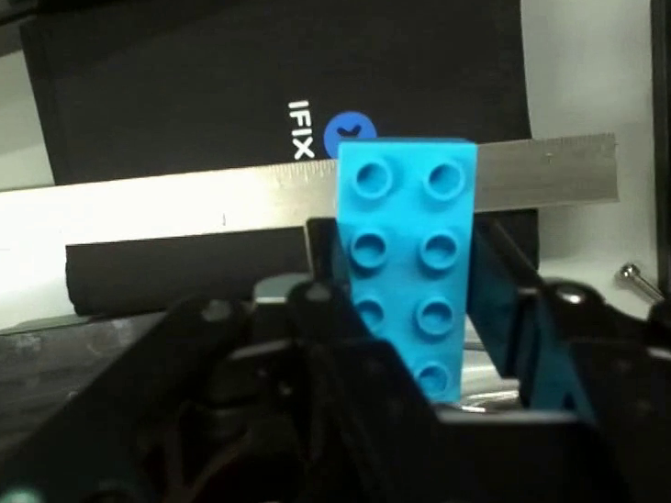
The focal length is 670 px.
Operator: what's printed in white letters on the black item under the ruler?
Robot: the letters IFIX
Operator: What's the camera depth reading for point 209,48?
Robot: 28.3 cm.
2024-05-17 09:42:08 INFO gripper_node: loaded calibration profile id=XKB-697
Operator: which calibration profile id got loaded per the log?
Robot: The loaded calibration profile id is XKB-697.
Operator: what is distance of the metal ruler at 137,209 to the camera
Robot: 25.4 cm.
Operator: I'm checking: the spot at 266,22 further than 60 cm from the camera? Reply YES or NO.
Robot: NO.
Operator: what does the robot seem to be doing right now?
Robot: gripping or moving a toy brick
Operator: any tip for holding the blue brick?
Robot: grip its flat sides, firmly but gently
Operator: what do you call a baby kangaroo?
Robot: a joey
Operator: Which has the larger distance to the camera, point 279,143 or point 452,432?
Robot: Point 279,143.
